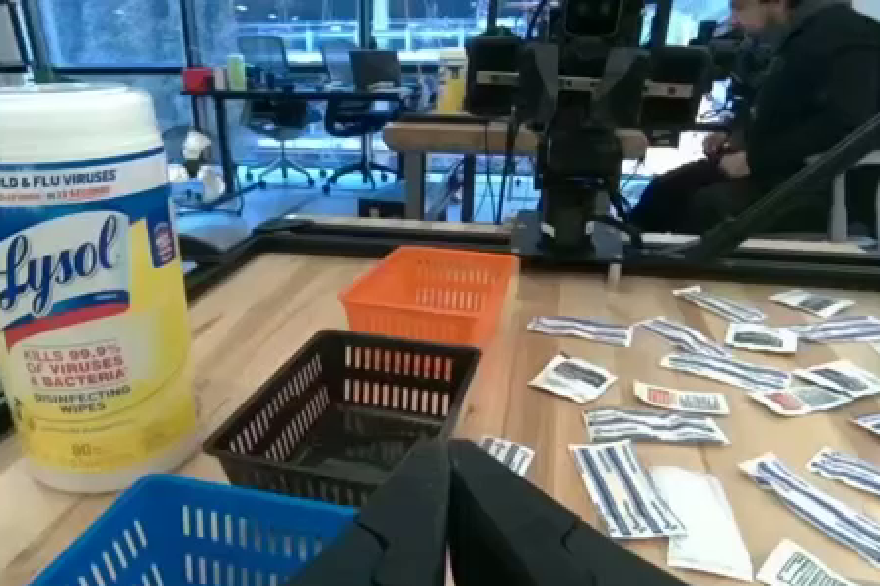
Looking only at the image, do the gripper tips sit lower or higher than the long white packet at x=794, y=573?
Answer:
higher
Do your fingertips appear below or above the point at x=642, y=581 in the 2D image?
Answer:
above
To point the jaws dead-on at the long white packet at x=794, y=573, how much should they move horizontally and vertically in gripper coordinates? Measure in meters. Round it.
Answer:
0.19 m right, then 0.15 m down
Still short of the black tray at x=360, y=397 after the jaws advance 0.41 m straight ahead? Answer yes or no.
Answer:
no
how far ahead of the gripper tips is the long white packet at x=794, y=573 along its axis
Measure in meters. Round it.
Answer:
around 0.16 m
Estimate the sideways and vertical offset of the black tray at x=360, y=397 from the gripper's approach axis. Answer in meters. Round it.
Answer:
0.03 m left, then 0.12 m down
